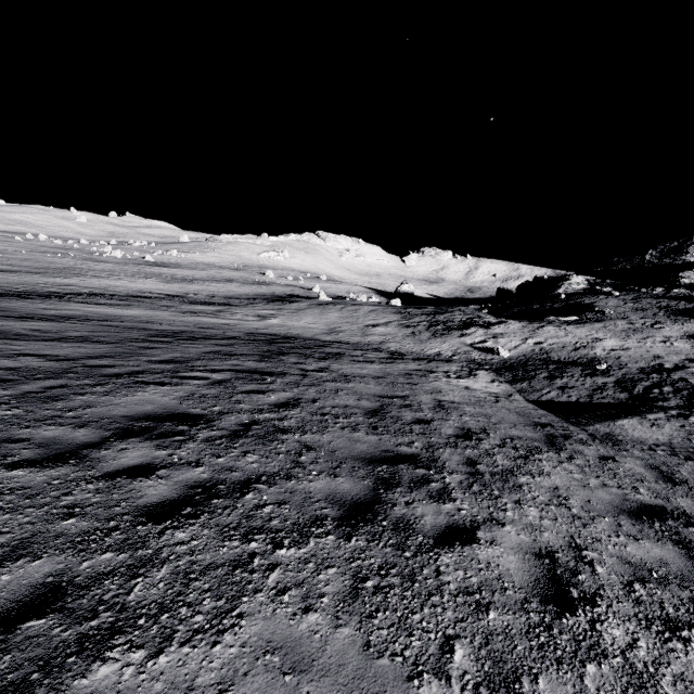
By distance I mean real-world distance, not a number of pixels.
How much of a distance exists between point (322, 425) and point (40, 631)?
16.2ft

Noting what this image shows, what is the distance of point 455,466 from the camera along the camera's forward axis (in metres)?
5.95

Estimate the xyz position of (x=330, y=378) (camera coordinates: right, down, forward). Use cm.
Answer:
(-53, 101, 1101)

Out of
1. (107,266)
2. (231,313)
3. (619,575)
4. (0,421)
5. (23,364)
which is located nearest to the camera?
(619,575)

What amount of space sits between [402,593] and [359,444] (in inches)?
129

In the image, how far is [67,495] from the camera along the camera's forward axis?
3.87 meters

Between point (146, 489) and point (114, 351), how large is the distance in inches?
327

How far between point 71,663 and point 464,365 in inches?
684

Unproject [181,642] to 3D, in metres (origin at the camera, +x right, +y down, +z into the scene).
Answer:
(-1.17, 2.09, 2.46)

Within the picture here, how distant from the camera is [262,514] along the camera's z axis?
13.1 feet

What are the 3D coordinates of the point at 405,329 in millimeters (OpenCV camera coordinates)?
(4279, -1320, 25594)

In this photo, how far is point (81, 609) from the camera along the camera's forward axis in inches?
102

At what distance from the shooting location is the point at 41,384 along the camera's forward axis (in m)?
7.08

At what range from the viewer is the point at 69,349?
10250mm

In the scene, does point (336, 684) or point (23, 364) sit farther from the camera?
point (23, 364)

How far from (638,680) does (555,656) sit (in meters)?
0.60

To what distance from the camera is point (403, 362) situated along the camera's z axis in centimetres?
1634

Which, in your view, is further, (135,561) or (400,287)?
(400,287)

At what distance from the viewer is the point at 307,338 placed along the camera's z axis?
66.3 feet

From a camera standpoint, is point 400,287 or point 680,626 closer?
point 680,626

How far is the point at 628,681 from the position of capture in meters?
2.64

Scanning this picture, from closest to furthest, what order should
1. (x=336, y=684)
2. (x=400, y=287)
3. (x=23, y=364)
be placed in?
1. (x=336, y=684)
2. (x=23, y=364)
3. (x=400, y=287)

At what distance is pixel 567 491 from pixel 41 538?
6944mm
